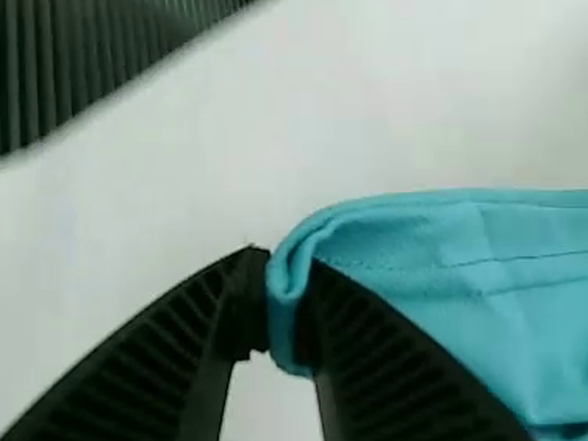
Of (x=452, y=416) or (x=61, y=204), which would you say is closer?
(x=452, y=416)

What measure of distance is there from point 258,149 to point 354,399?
324 mm

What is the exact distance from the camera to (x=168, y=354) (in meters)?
0.105

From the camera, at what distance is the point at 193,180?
0.441m

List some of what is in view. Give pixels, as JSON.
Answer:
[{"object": "teal shirt", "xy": [563, 279]}]

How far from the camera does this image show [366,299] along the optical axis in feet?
0.393

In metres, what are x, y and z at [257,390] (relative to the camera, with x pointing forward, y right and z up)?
(0.382, -0.019, -0.088)

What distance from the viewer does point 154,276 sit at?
17.69 inches

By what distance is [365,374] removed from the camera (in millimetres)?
101

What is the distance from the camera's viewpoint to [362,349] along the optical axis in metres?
0.106

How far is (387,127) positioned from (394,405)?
0.280m

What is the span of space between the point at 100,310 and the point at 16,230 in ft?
0.356

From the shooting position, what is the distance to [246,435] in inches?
14.96

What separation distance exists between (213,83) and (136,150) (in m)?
0.074

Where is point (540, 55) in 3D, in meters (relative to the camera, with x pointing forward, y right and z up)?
(0.328, 0.115, 0.077)

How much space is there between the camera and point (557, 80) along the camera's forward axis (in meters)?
0.323

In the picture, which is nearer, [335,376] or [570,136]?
[335,376]
